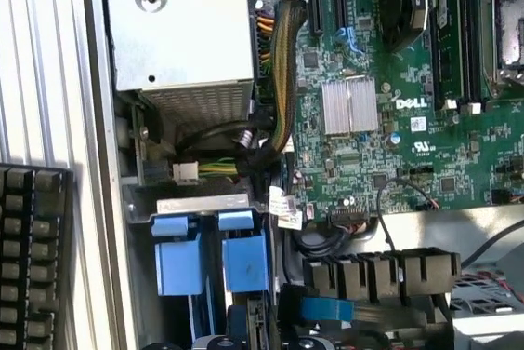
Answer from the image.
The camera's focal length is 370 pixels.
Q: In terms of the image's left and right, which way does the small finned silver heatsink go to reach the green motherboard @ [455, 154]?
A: Right.
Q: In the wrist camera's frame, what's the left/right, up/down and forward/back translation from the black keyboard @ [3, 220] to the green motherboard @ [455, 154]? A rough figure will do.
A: Right: 39 cm, up: 6 cm, forward: 1 cm.
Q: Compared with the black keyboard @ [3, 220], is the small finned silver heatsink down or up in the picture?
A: Up.
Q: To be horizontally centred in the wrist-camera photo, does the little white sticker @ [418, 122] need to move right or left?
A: Left.
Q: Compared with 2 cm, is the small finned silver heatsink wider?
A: Yes.
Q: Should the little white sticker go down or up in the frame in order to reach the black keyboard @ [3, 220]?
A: Down.
